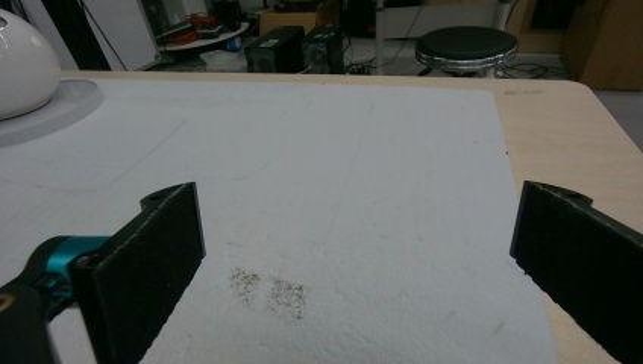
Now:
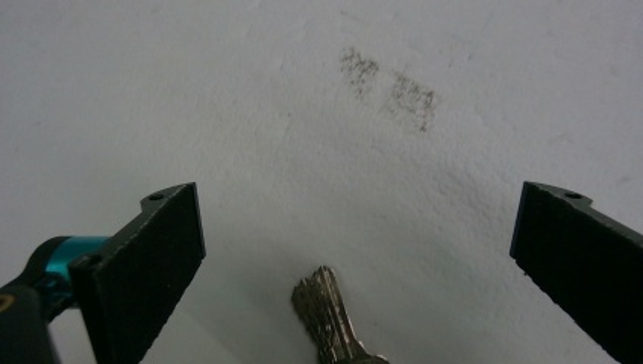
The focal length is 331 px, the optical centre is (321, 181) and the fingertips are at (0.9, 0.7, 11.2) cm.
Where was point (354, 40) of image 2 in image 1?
[239, 261]
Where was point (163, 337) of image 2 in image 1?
out of view
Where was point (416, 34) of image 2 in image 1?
[284, 246]
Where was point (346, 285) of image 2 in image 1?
out of view
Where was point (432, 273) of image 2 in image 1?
out of view
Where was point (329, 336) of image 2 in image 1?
out of view
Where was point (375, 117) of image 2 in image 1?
[260, 318]
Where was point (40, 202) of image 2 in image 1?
out of view
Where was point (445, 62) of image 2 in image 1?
[308, 261]
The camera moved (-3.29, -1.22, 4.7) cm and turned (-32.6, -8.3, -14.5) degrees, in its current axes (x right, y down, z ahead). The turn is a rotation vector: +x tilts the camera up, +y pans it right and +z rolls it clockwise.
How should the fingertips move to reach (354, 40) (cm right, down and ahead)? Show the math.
Same point in image 1: (239, 261)
Lens distortion: small
Corrected for the turn = (239, 261) rotated by (32.6, 8.3, 14.5) degrees = (294, 51)
Disparity in x = 294 − 354 = -60 px
Pixels from centre = 294 − 321 = -27 px
Depth = (focal length × move right − pixels from centre × move ahead) ÷ disparity = (331 × (-3.29) − (-27) × 4.7) ÷ (-60) = (-1088.99 − (-126.9)) ÷ (-60) = -962.09 ÷ (-60) = 16.0 cm
Right of the camera = (x − centre x) × depth ÷ focal length = (354 − 321) × 16.0 ÷ 331 = 1.6 cm
Down from the camera = (y − centre y) × depth ÷ focal length = (40 − 181) × 16.0 ÷ 331 = -6.8 cm
From the fingertips = (right, down, depth) − fingertips = (1.6, -6.8, 16.0) − (0.9, 0.7, 11.2) = (0.7, -7.5, 4.8) cm
Between the fingers? no
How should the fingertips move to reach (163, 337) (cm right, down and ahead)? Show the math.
Same point in image 1: out of view, so can't triangulate
Estimated depth ≈ 11.9 cm
Right of the camera = (x − centre x) × depth ÷ focal length = (163 − 321) × 11.9 ÷ 331 = -5.7 cm
Down from the camera = (y − centre y) × depth ÷ focal length = (337 − 181) × 11.9 ÷ 331 = 5.6 cm
From the fingertips = (right, down, depth) − fingertips = (-5.7, 5.6, 11.9) − (0.9, 0.7, 11.2) = (-6.6, 4.9, 0.7) cm
Between the fingers? no
